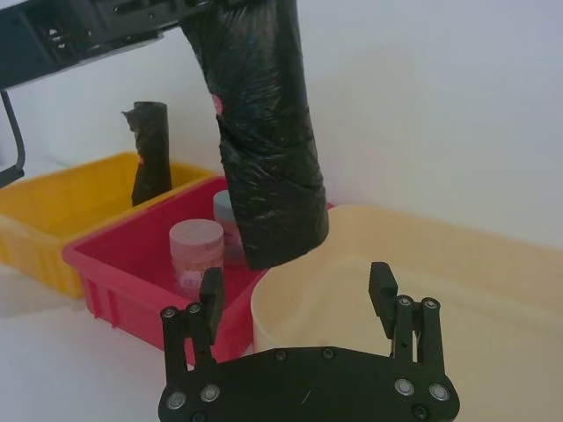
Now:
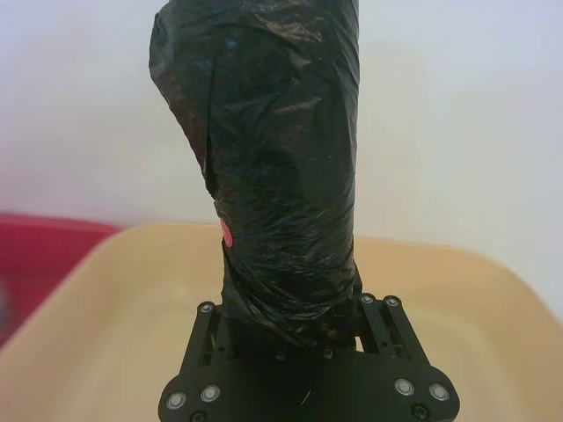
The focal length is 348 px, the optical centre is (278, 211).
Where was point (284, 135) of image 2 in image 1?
moved
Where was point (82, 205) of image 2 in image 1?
hidden
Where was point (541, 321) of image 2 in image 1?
out of view
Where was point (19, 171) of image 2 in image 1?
hidden
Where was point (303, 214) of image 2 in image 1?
moved
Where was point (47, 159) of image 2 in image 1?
hidden
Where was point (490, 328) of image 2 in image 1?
out of view
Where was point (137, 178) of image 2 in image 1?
[357, 169]
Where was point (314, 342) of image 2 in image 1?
moved
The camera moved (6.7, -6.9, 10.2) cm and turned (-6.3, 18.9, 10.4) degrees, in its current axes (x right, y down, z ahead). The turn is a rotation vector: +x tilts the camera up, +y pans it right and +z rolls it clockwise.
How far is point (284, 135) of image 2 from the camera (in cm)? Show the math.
In image 1: it moved, so can't triangulate
Estimated depth: about 8.2 cm
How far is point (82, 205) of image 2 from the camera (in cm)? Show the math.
In image 1: hidden, so can't triangulate
Estimated depth: about 32.2 cm
